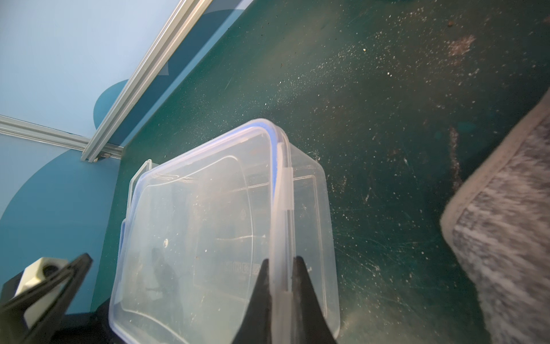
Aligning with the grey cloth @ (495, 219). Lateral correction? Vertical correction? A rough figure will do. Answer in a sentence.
Adjust 0.11 metres right and 0.02 metres up.

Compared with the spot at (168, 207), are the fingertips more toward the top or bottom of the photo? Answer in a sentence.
The fingertips are nearer the bottom of the photo than the spot at (168, 207).

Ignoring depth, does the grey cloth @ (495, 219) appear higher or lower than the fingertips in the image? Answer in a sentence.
The grey cloth @ (495, 219) is higher in the image.

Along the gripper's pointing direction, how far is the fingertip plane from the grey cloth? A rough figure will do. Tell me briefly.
About 0.01 metres.

